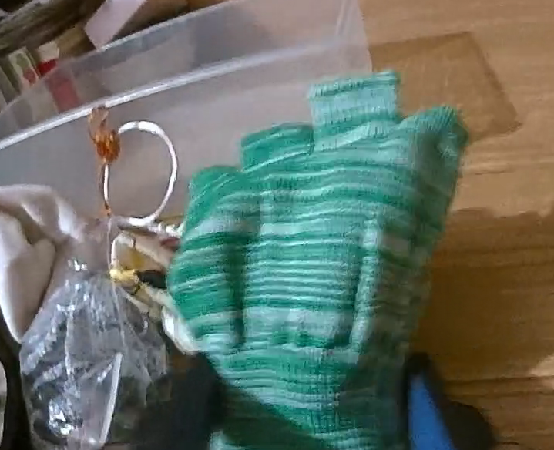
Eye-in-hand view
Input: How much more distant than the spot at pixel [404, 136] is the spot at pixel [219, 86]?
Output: 8.4 centimeters.
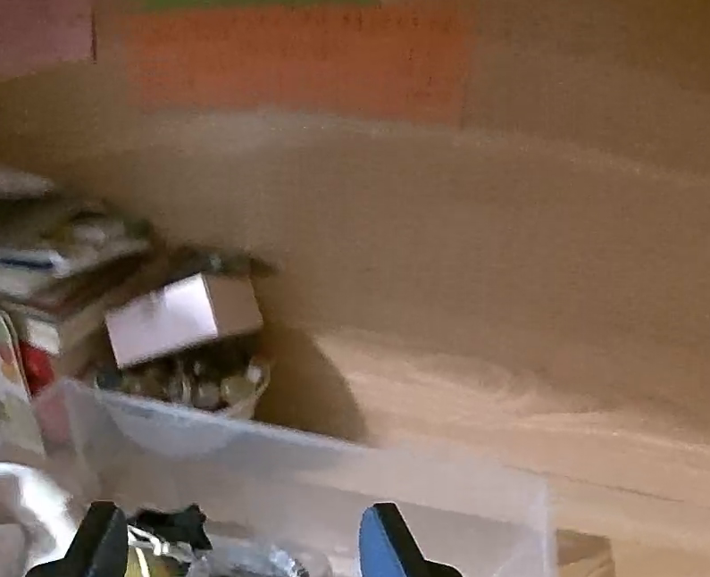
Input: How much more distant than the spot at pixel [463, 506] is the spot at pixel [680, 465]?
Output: 8.3 centimeters.
